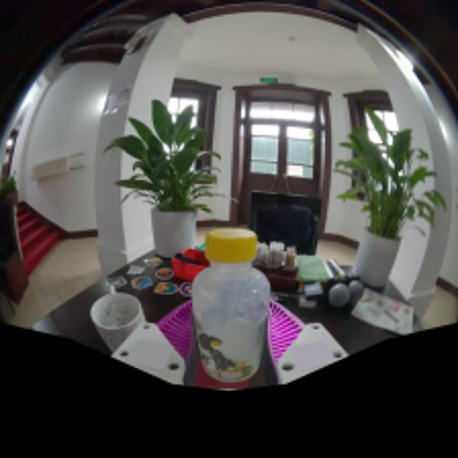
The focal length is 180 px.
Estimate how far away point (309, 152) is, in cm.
311.6
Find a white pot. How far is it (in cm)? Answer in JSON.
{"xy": [174, 232], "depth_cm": 55.1}
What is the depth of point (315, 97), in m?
2.46
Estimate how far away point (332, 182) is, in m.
2.76
